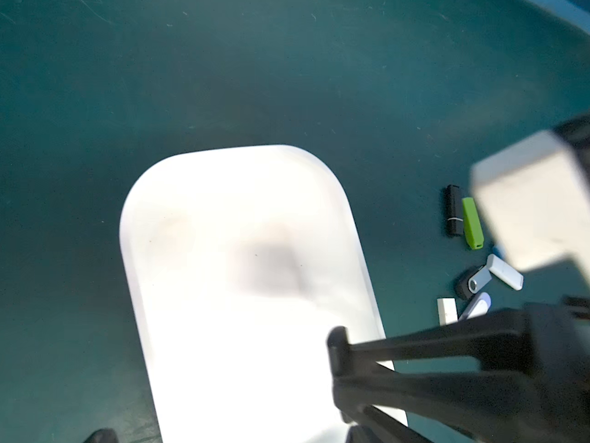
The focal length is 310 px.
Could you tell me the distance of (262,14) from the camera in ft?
1.042

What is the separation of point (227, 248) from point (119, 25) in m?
0.194

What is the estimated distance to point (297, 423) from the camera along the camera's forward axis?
9.74 inches

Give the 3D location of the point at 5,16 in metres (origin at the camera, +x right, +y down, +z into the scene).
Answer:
(-0.211, -0.141, 0.199)

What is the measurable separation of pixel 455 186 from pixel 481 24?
0.831 ft

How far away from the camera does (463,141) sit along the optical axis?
43.3 cm

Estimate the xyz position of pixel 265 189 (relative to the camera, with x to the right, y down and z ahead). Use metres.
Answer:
(-0.028, -0.026, 0.273)

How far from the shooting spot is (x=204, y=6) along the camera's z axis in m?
0.286

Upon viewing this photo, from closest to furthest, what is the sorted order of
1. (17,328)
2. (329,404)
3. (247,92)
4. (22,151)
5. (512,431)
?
(512,431), (17,328), (22,151), (329,404), (247,92)

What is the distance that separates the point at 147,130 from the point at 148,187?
9.2 centimetres

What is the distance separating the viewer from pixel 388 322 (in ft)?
1.050

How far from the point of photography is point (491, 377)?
13.2cm

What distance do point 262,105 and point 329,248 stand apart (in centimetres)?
14.0

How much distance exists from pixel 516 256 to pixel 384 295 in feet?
0.717

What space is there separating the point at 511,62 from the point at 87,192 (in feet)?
1.919

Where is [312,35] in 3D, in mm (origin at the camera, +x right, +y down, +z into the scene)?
(14, -180, 345)

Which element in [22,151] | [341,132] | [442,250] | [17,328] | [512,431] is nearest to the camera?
[512,431]

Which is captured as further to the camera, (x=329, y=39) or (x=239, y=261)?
(x=329, y=39)

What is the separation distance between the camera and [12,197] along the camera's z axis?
178mm

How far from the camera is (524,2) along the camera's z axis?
1.902 ft

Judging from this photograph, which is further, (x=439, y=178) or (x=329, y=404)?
(x=439, y=178)

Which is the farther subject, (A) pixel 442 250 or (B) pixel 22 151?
(A) pixel 442 250

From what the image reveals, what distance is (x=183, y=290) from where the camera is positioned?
0.722ft
